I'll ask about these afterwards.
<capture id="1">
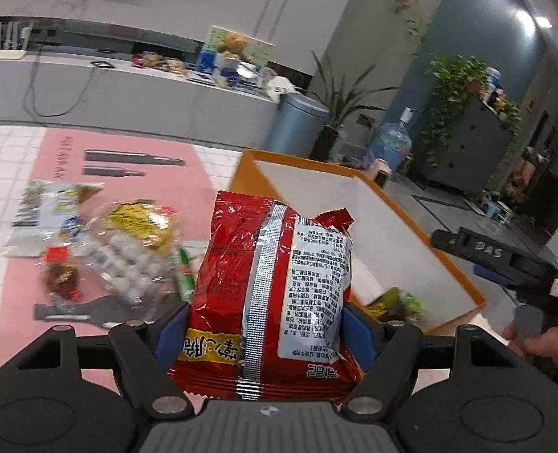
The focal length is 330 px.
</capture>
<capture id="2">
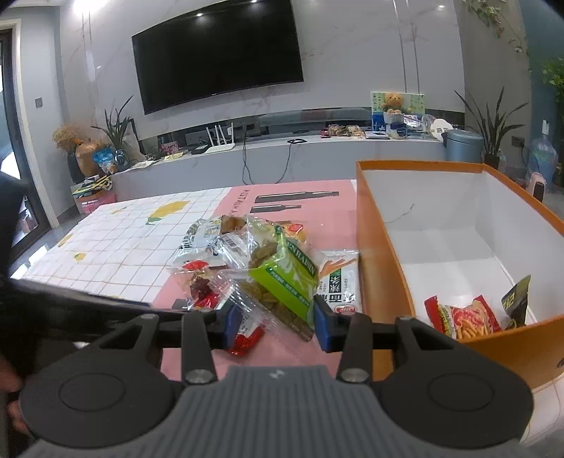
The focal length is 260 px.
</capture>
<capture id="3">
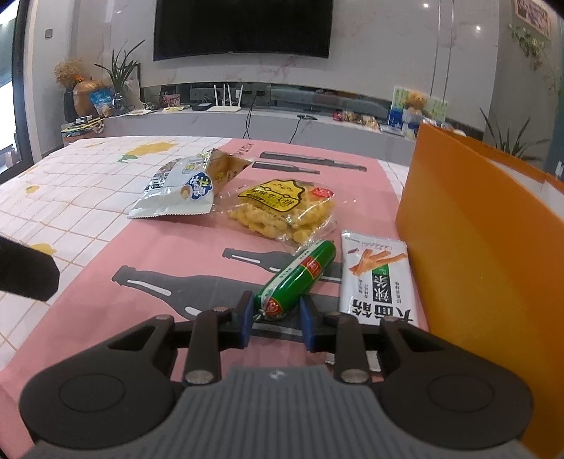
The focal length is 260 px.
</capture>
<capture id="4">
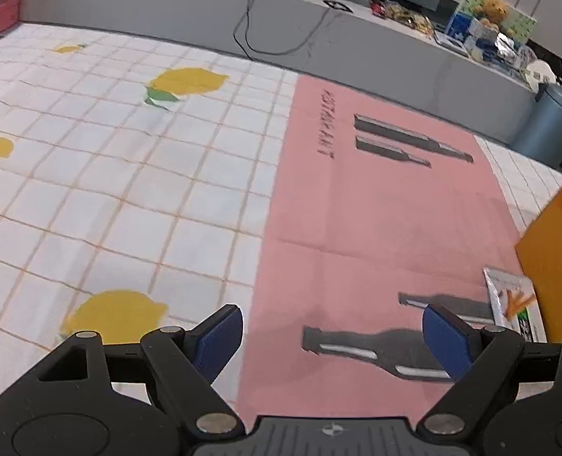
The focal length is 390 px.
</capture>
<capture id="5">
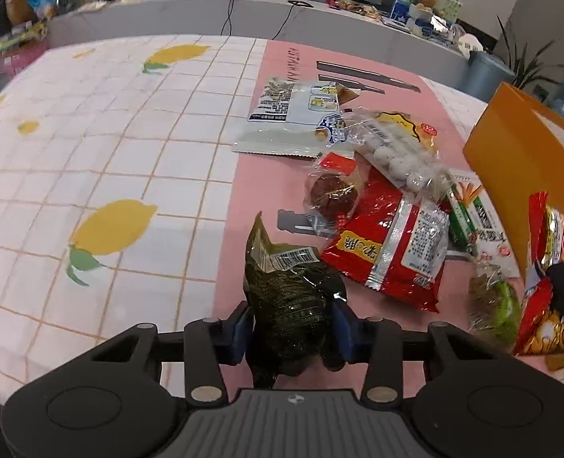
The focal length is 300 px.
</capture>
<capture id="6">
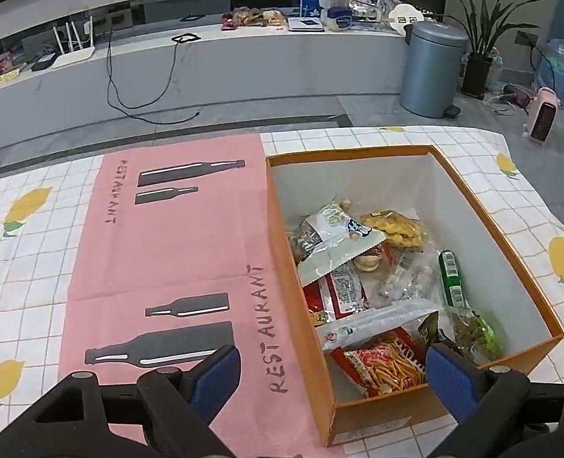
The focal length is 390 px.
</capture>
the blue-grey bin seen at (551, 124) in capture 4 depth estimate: 1.2 meters.
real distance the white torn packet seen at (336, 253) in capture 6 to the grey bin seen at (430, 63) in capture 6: 1.3 meters.
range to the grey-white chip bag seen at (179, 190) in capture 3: 0.2 meters.
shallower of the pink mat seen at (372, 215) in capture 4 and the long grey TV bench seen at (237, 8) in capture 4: The pink mat.
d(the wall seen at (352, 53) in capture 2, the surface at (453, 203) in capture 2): 1.5 meters.
